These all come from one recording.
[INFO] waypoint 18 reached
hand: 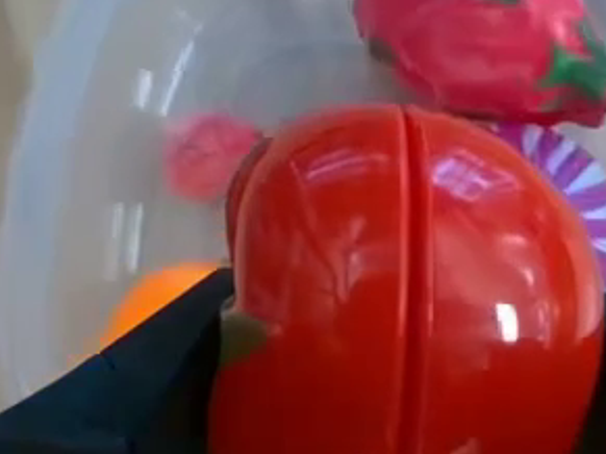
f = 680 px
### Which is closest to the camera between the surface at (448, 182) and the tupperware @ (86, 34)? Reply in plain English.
The surface at (448, 182) is closest.

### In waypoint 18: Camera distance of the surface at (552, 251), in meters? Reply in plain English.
It's roughly 0.075m from the lens.

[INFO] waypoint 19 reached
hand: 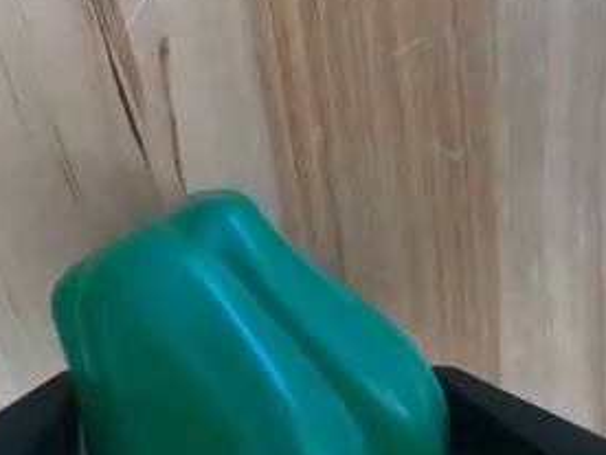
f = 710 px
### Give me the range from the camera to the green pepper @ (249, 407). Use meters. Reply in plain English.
That's 0.082m.

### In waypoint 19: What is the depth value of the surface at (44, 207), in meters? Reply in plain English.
It's about 0.107m away.

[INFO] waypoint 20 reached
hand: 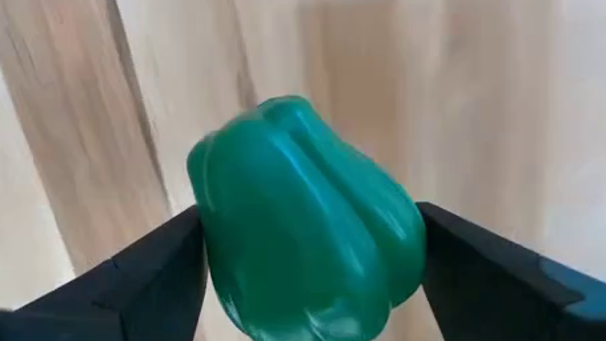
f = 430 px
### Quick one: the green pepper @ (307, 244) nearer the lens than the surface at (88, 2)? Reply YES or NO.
YES

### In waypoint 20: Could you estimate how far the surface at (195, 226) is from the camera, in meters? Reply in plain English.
About 0.089m.

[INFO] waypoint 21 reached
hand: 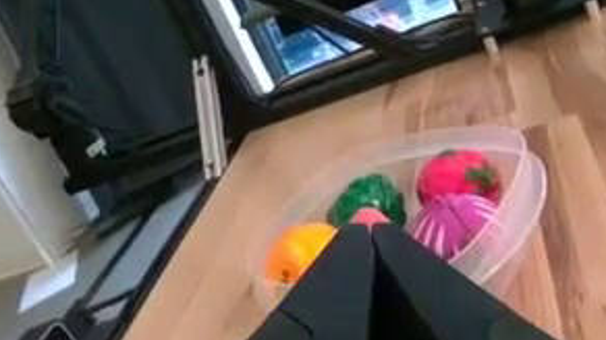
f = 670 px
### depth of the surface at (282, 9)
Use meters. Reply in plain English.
Approximately 0.779m.

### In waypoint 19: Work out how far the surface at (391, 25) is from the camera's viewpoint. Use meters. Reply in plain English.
Estimated at 0.102m.

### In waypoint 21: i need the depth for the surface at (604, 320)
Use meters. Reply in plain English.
Somewhere near 0.323m.

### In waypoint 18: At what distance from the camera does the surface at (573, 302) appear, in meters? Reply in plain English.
Looks like 0.074m.

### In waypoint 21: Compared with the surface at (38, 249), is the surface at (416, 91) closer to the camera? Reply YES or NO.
YES

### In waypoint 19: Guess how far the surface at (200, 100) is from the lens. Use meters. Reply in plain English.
It's roughly 0.103m from the lens.

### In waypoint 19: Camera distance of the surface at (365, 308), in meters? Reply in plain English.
0.093m.

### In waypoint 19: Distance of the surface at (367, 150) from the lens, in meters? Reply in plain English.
The depth is 0.109m.

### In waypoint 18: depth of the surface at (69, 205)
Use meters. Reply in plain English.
0.221m, roughly.

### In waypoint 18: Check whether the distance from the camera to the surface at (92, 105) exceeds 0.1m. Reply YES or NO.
YES

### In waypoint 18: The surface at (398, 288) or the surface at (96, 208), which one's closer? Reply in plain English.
The closer one is the surface at (398, 288).

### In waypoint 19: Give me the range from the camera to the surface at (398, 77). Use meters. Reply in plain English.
It's roughly 0.105m from the lens.

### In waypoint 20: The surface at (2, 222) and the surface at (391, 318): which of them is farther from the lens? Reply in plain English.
The surface at (391, 318) is the more distant one.

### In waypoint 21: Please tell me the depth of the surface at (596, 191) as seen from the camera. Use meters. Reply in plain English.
That's 0.410m.

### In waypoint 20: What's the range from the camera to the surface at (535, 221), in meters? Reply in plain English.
Maybe 0.175m.

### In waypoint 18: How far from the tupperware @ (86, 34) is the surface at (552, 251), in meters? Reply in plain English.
It's about 0.195m.

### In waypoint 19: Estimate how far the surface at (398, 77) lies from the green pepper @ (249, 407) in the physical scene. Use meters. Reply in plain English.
Just about 0.051m.

